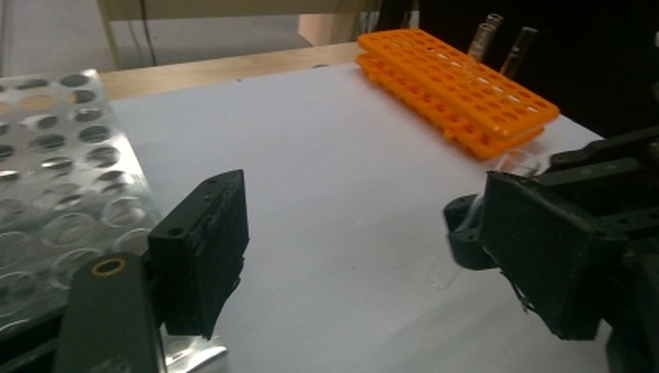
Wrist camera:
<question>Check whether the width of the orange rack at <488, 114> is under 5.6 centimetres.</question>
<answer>Nope</answer>
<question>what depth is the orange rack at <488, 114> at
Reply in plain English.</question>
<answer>Looks like 35.3 centimetres.</answer>
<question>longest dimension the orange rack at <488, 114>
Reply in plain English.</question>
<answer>around 24.4 centimetres</answer>
